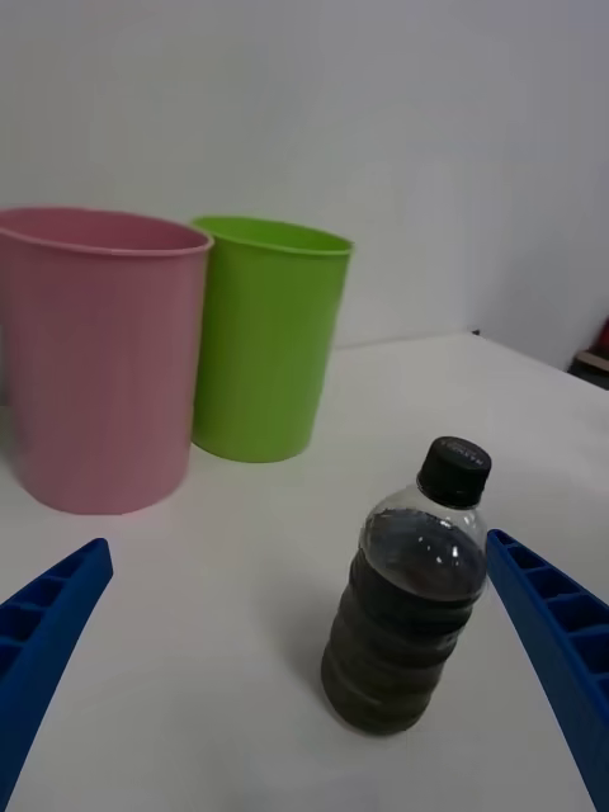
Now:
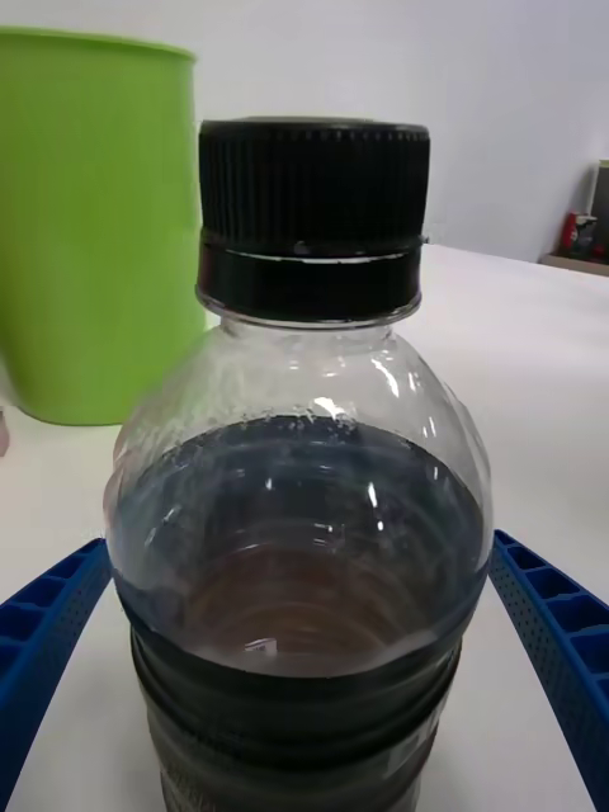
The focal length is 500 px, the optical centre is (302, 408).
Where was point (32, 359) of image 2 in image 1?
[215, 413]
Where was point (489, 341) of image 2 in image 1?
[512, 443]
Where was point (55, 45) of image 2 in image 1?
[291, 257]
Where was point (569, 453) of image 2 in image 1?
[550, 540]
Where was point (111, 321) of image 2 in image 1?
[272, 400]
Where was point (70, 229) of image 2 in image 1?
[266, 346]
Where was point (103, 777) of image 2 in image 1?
[283, 656]
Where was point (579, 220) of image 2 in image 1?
out of view
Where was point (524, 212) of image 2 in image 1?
[567, 316]
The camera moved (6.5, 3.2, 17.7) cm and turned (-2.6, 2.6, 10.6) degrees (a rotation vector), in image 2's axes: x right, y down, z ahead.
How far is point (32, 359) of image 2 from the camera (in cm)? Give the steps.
In image 1: (215, 413)
Lens distortion: small
Corrected for the turn = (215, 413) rotated by (2.6, -2.6, -10.6) degrees = (192, 409)
Shift in x = 192 - 32 = 160 px
Pixels from centre = 192 - 302 = -110 px
Depth = (focal length * move right - pixels from centre * move ahead) / shift = (500 * 6.5 - (-110) * 17.7) / 160 = (3250 - (-1947)) / 160 = 5197 / 160 = 32.5 cm
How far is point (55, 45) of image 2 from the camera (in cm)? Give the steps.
In image 1: (291, 257)
Lens distortion: small
Corrected for the turn = (291, 257) rotated by (2.6, -2.6, -10.6) degrees = (238, 238)
Shift in y = 238 - 45 = 193 px
Pixels from centre = 238 - 408 = -170 px
Depth = (focal length * move down - pixels from centre * move ahead) / shift = (500 * 3.2 - (-170) * 17.7) / 193 = (1600 - (-3009)) / 193 = 4609 / 193 = 23.9 cm
